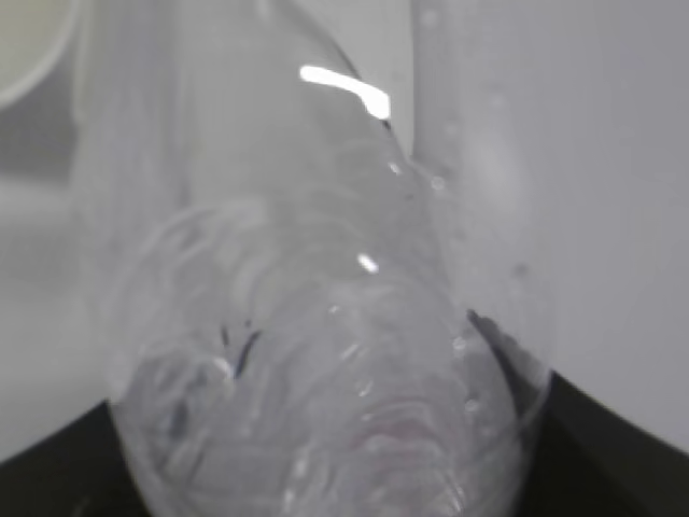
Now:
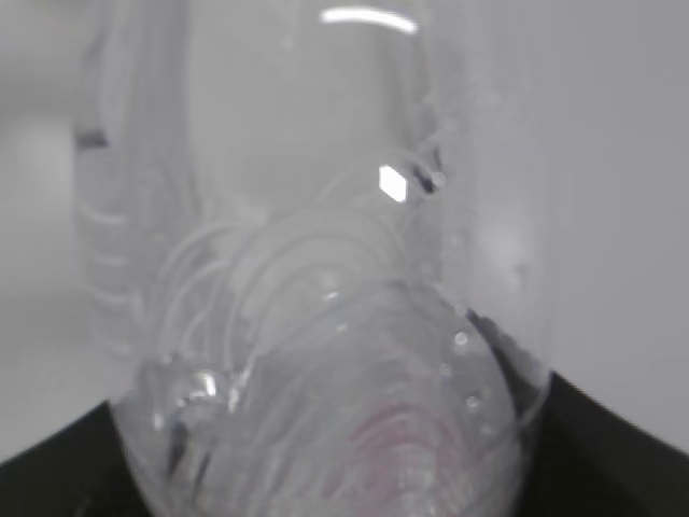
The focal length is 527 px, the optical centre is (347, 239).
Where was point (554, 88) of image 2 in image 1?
[580, 133]
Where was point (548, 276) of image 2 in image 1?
[631, 314]
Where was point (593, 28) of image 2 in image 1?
[600, 70]
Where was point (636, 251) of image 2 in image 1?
out of view
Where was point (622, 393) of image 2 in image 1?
out of view
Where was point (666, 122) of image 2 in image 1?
out of view
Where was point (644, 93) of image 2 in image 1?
[669, 115]
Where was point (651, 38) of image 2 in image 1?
[660, 64]
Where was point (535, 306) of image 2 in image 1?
[627, 348]
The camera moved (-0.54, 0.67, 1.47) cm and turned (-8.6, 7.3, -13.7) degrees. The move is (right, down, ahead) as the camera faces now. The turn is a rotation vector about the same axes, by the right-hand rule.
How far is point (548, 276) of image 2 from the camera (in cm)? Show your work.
In image 1: (631, 314)
Lens distortion: small
Without the rotation = (631, 314) rotated by (8.6, -7.3, 13.7) degrees = (531, 286)
Disparity in x = 531 - 548 = -17 px
Pixels from centre = 531 - 347 = 184 px
Depth = (focal length × move right - pixels from centre × move ahead) / disparity = (527 × (-0.54) - 184 × 1.47) / (-17) = (-284.58 - 270.48) / (-17) = -555.06 / (-17) = 32.7 cm
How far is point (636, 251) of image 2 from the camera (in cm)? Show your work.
In image 1: out of view, so can't triangulate
Estimated depth ≈ 29.8 cm
